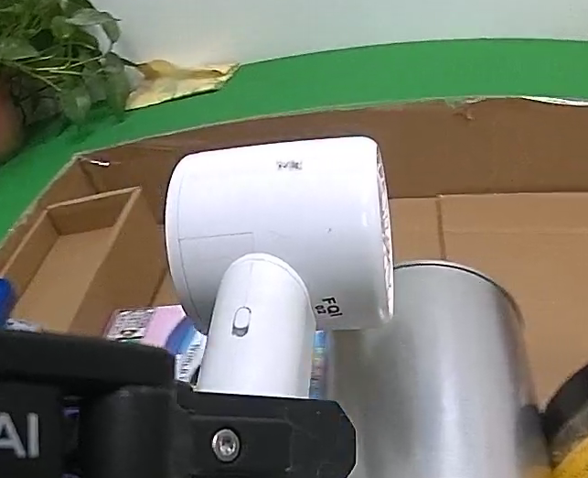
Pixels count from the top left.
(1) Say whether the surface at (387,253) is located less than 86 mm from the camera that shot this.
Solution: Nope.
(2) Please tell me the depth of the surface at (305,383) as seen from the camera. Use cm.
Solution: Somewhere near 12.8 cm.
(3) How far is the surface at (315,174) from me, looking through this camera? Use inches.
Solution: 5.6 in or so.
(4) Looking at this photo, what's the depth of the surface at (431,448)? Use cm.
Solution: The camera is 14.9 cm from the surface at (431,448).
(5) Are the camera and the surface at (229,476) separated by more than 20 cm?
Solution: Nope.
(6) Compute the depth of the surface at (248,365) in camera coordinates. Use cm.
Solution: The depth is 12.1 cm.
